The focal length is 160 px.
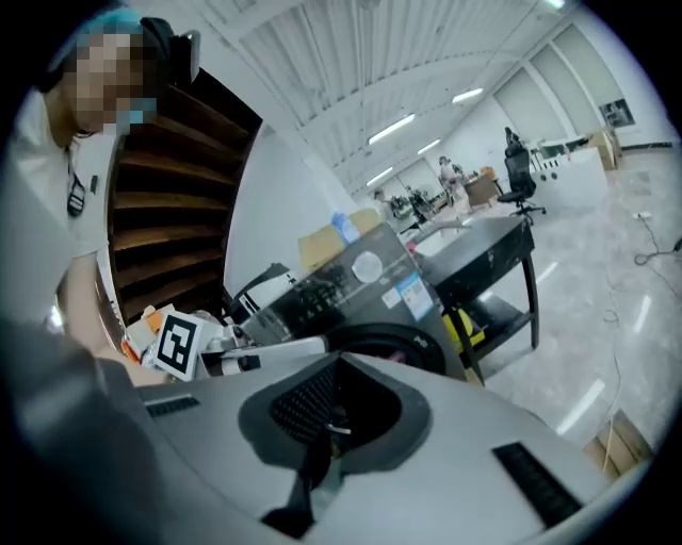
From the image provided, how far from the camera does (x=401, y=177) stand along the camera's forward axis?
4.705 meters

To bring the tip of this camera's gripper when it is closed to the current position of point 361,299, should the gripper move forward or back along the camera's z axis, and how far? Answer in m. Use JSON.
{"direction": "forward", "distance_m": 0.258}

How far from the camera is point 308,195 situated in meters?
1.454

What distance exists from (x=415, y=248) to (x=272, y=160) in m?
1.611

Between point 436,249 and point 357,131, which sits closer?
point 436,249

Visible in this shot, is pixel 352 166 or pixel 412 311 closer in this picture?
pixel 412 311

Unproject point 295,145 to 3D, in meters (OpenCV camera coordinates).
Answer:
(-0.556, -1.492, 1.510)

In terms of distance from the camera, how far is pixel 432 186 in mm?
4770

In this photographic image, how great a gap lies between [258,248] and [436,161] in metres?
6.002

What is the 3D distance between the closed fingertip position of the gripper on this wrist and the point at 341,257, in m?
0.264

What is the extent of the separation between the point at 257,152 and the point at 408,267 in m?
1.917

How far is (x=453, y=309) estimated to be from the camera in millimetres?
536

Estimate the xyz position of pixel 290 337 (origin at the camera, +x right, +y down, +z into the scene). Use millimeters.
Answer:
(-135, 160, 378)

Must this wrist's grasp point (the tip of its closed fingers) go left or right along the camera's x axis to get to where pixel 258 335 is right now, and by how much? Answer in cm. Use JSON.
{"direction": "left", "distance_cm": 22.2}

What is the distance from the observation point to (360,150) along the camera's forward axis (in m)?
3.169

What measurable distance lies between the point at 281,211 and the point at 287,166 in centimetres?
46.5

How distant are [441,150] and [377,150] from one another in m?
2.600

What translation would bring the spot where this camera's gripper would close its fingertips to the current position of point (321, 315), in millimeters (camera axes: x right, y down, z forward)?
(-46, 43, 261)

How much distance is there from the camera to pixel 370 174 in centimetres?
450.3

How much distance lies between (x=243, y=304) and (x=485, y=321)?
5.638ft

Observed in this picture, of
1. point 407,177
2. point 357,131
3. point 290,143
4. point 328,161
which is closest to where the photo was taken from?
point 290,143

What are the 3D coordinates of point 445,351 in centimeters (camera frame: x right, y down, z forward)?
(30.8, 23.4, 41.0)

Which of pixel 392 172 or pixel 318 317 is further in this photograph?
pixel 392 172

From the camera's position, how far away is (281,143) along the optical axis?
131.8 centimetres

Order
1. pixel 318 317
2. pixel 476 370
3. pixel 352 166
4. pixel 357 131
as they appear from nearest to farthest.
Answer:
pixel 318 317, pixel 476 370, pixel 357 131, pixel 352 166

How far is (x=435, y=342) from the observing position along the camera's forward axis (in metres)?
0.397

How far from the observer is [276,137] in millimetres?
1301
